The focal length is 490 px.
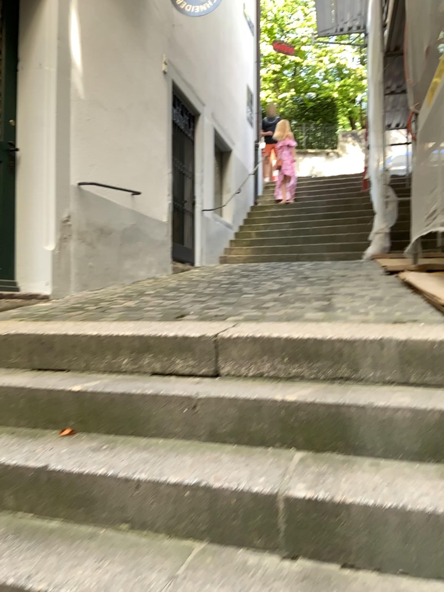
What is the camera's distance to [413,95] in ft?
13.0

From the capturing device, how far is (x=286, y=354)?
1.81 metres

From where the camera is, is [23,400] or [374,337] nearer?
[374,337]

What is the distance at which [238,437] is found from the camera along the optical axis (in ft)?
5.26

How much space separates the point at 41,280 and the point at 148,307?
1.17m

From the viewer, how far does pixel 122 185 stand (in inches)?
185

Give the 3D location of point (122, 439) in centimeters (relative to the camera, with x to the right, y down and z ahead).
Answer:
(-34, 49, 168)

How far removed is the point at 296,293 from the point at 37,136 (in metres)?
2.24

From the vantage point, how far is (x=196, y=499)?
52.2 inches

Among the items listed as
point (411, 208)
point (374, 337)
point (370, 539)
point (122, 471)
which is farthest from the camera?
point (411, 208)

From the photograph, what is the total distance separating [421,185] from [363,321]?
2.31 m

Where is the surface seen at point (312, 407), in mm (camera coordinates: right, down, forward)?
(275, 348, 1521)

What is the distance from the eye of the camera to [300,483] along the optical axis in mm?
1302

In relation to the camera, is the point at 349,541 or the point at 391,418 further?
the point at 391,418

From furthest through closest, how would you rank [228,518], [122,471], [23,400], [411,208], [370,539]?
1. [411,208]
2. [23,400]
3. [122,471]
4. [228,518]
5. [370,539]

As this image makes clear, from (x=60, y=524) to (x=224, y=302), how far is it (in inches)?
63.5

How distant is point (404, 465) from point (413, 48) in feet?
11.6

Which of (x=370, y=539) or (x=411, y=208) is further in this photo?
(x=411, y=208)

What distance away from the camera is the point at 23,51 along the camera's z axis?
366 centimetres

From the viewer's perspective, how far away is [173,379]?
5.94 ft

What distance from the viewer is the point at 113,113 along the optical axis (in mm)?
4555

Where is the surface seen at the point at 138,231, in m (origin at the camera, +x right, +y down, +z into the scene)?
(-0.85, -0.64, 4.98)

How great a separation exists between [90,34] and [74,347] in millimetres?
3235
